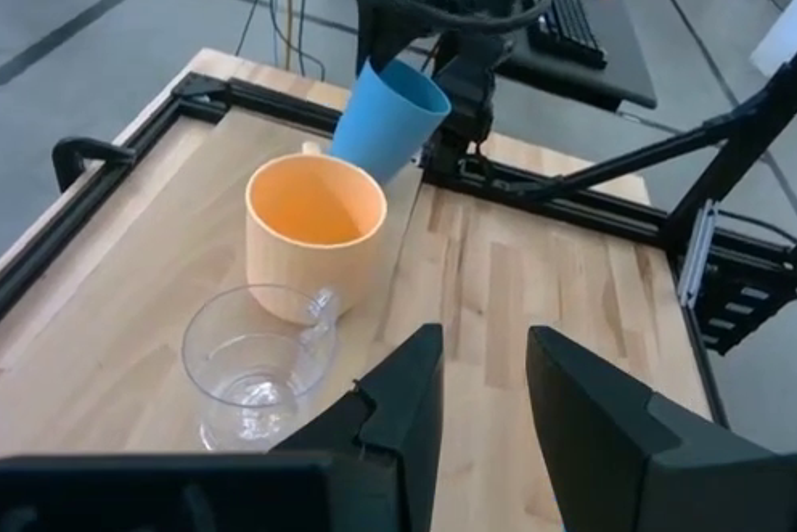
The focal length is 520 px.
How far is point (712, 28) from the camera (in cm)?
385.6
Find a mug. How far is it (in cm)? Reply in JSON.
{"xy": [315, 200], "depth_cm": 35.6}
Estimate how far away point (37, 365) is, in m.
0.298
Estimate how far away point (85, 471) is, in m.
0.035
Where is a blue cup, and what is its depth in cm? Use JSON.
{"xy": [397, 108], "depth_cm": 39.6}
